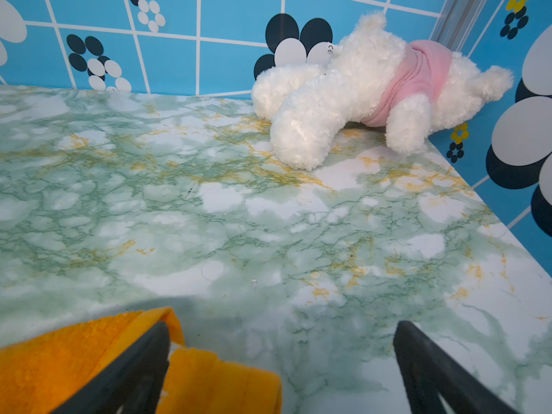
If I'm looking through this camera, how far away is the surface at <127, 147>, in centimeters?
about 28.4 cm

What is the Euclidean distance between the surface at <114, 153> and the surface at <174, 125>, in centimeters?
about 8.7 cm

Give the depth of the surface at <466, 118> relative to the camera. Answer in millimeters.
about 307 mm

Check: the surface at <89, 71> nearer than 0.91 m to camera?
yes

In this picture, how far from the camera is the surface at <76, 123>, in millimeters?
about 308 mm

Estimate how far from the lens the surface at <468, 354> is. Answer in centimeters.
about 16.6 cm

